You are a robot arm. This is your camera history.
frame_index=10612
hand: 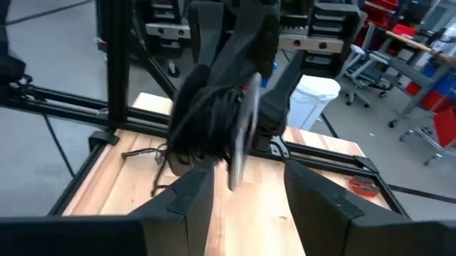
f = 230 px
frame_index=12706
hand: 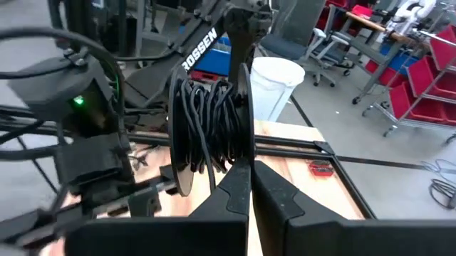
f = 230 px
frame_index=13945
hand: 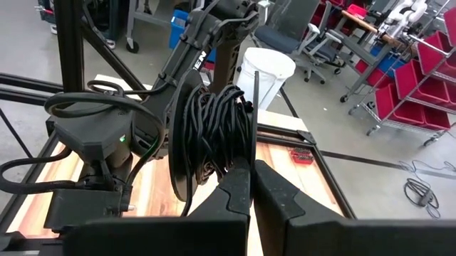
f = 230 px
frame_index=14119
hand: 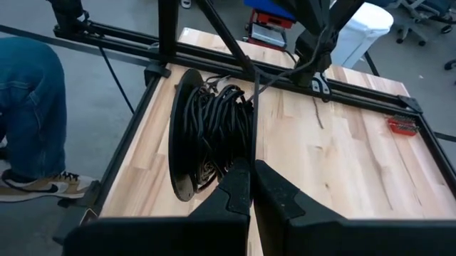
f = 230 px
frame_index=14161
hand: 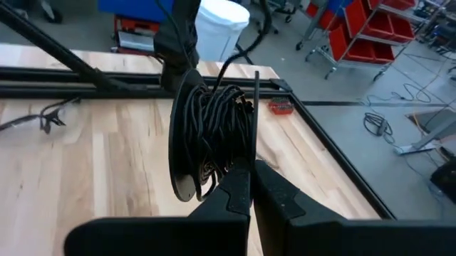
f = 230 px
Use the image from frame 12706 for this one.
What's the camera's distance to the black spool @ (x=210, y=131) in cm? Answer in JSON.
{"estimate_cm": 12}

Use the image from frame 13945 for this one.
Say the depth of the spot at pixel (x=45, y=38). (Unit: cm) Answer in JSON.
{"estimate_cm": 201}

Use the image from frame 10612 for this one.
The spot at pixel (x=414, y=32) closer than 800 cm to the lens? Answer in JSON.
{"estimate": true}

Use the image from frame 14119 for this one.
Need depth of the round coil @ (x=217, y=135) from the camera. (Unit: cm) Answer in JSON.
{"estimate_cm": 12}

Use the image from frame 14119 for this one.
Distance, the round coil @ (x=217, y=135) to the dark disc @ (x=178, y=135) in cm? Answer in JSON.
{"estimate_cm": 2}

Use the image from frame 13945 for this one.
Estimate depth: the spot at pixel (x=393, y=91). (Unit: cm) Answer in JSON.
{"estimate_cm": 279}

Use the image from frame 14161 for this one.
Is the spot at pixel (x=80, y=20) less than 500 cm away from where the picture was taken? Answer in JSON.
{"estimate": true}

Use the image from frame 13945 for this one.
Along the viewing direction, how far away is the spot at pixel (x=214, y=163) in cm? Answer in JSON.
{"estimate_cm": 12}

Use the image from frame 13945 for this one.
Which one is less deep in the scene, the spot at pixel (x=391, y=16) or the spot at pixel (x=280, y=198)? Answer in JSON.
{"estimate": "spot at pixel (x=280, y=198)"}

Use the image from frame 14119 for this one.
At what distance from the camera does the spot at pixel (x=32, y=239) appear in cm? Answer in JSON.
{"estimate_cm": 93}

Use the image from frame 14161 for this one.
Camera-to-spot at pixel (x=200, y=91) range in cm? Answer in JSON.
{"estimate_cm": 13}

